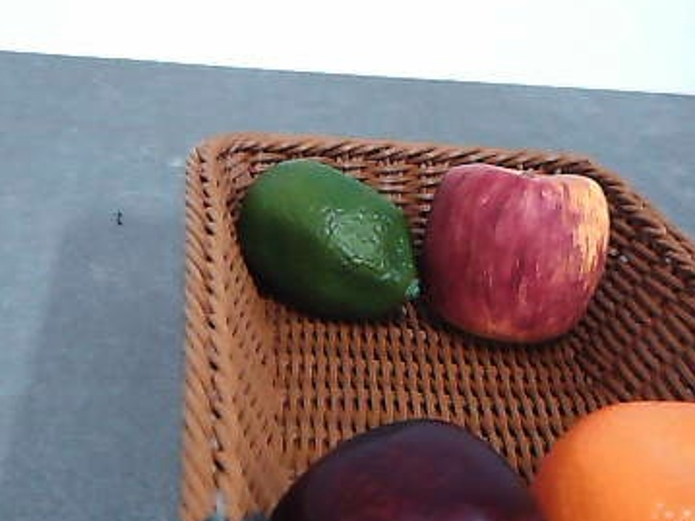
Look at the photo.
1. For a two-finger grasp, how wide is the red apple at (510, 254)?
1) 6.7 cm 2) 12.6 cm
1) 6.7 cm
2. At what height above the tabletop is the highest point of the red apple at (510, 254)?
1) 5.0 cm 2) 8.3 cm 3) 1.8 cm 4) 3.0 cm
2) 8.3 cm
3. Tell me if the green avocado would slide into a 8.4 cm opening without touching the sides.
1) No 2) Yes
2) Yes
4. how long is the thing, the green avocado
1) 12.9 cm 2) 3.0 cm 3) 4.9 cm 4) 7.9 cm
4) 7.9 cm
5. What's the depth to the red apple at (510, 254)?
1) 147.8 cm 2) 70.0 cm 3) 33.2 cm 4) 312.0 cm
3) 33.2 cm
